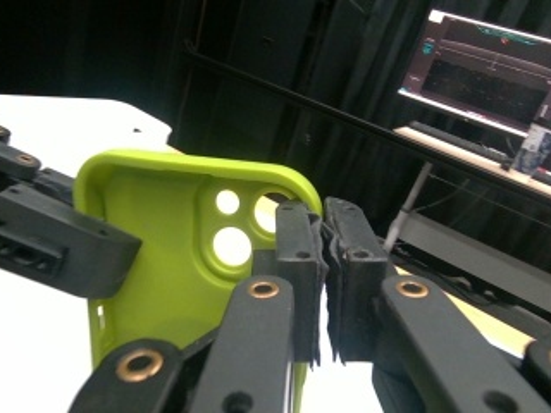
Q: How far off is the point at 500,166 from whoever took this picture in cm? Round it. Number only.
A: 122
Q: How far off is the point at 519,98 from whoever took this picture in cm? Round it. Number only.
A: 140
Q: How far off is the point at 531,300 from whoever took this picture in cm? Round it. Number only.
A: 155
